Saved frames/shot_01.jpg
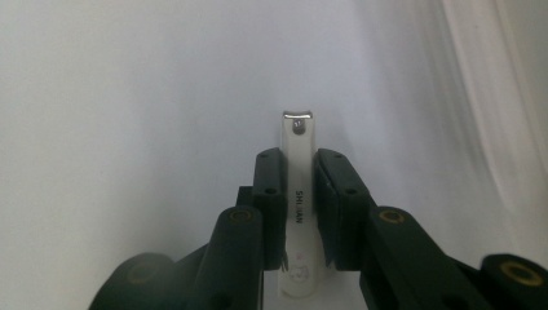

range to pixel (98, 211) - 13 cm
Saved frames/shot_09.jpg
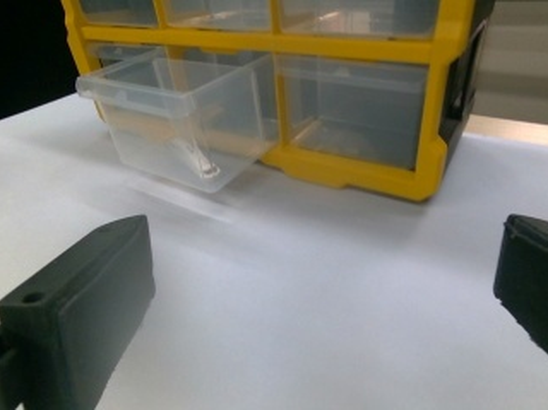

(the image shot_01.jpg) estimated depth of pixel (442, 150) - 11 cm
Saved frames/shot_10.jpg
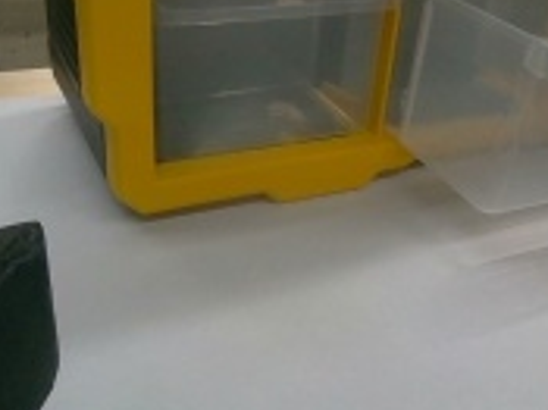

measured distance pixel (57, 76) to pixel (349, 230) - 19 cm
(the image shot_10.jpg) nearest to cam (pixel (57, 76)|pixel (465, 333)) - pixel (465, 333)
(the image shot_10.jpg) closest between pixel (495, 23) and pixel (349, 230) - pixel (495, 23)
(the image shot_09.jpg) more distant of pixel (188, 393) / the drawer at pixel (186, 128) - the drawer at pixel (186, 128)
